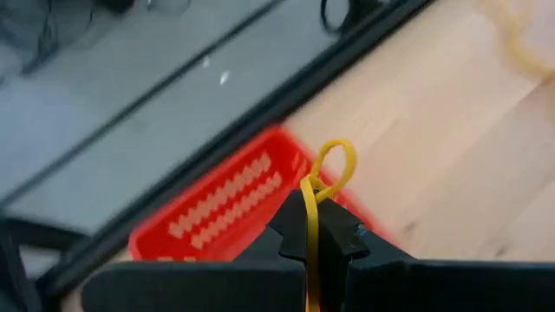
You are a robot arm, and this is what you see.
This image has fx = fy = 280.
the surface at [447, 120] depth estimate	208 mm
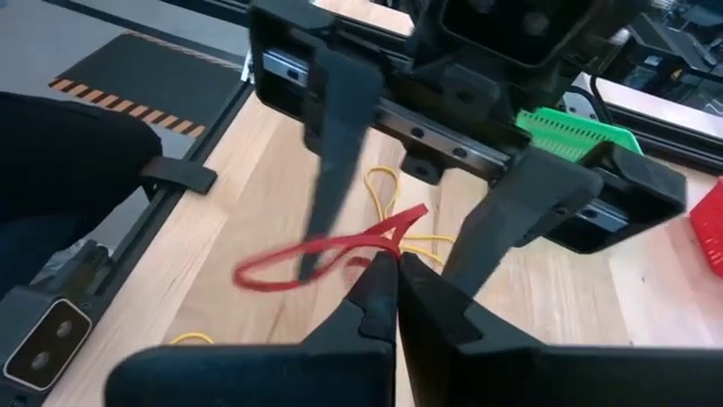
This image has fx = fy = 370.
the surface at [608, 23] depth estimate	116 mm
